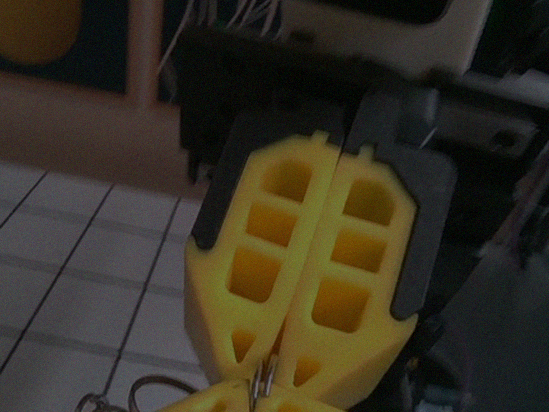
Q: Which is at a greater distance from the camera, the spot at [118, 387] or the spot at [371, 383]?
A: The spot at [118, 387] is further.
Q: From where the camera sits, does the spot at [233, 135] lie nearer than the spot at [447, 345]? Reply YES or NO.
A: YES.
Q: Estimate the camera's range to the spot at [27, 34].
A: Roughly 692 mm.
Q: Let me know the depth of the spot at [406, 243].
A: Estimated at 109 mm.
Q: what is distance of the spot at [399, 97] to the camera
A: The spot at [399, 97] sits about 126 mm away.
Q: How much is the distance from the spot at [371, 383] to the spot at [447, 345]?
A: I'd say 533 mm.
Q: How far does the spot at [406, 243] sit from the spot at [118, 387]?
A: Best guess: 423 mm.
